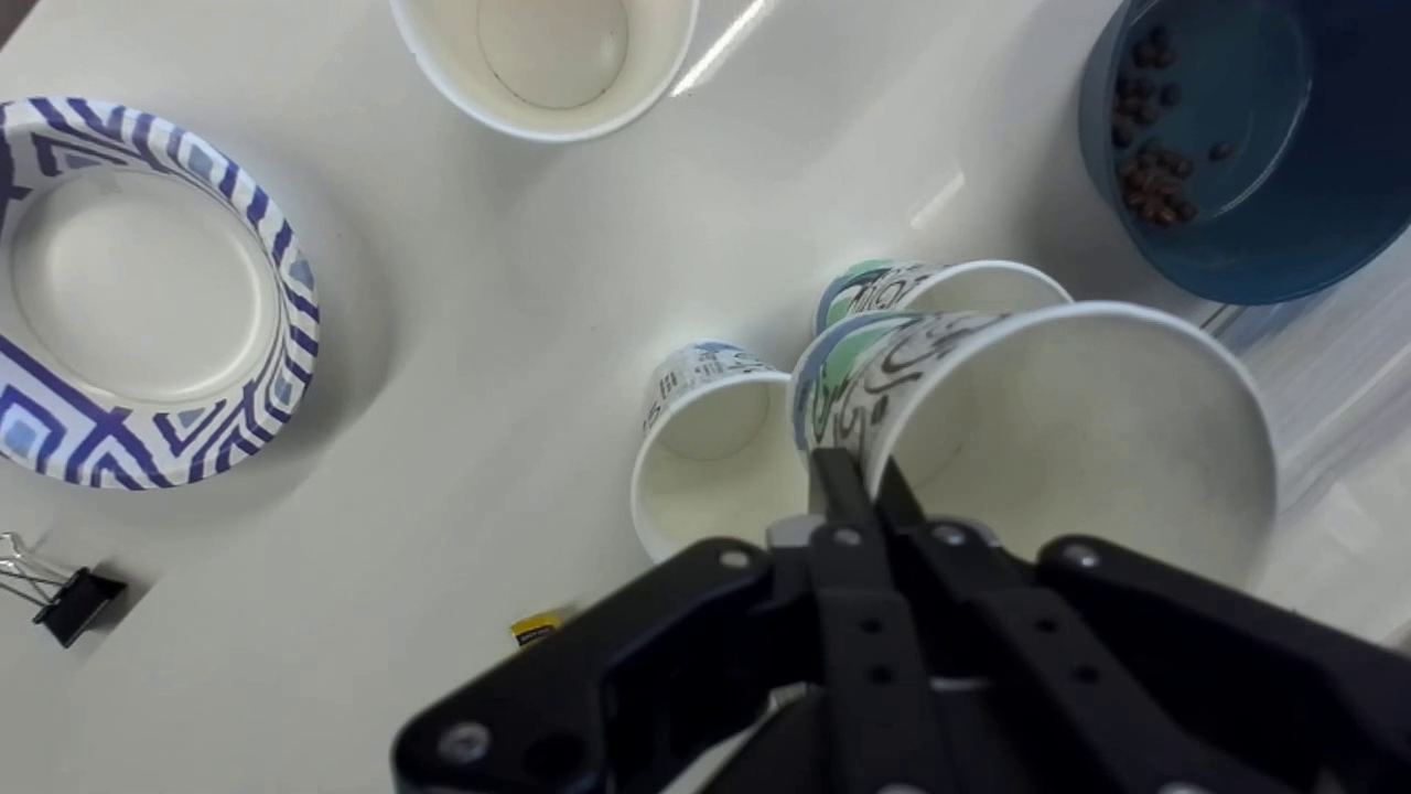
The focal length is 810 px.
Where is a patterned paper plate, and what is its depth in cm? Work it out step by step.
Location: (159, 299)
Edge pixels: (159, 118), (159, 486)
Size in the image = 486 - 118 = 368 px
Physical size ~ 14.5 cm
Depth = focal length * physical size / size in the image = 810 * 14.5 / 368 = 31.9 cm
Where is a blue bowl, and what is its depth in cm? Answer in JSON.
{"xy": [1291, 67], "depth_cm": 38.9}
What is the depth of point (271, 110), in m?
0.33
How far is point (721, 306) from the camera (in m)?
0.39
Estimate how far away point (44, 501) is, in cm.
36.2
